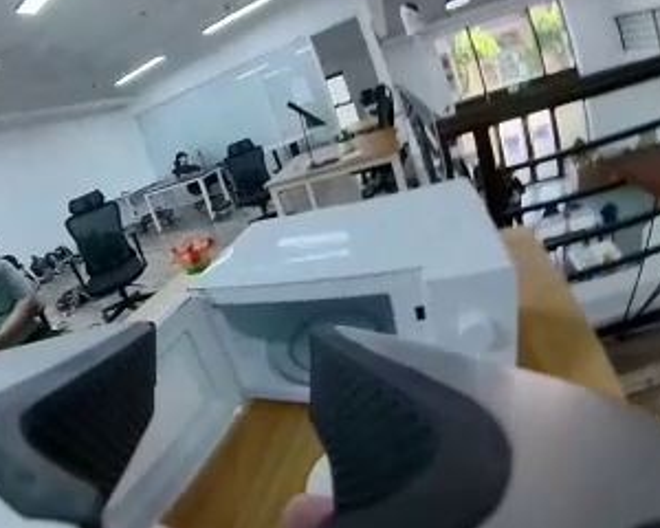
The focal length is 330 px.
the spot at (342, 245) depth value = 47.3 cm
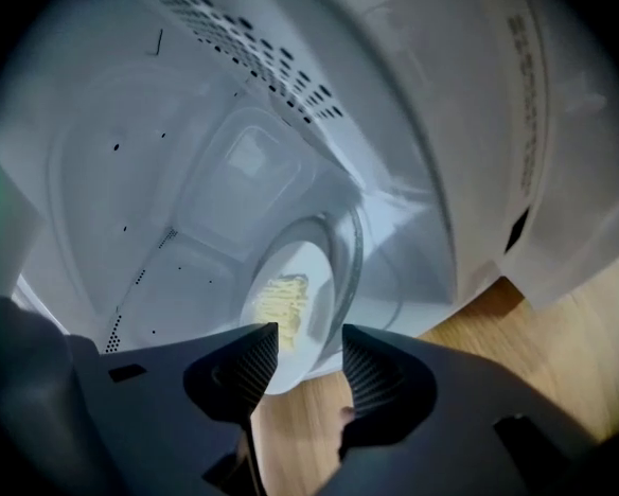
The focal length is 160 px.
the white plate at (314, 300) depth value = 13.7 cm
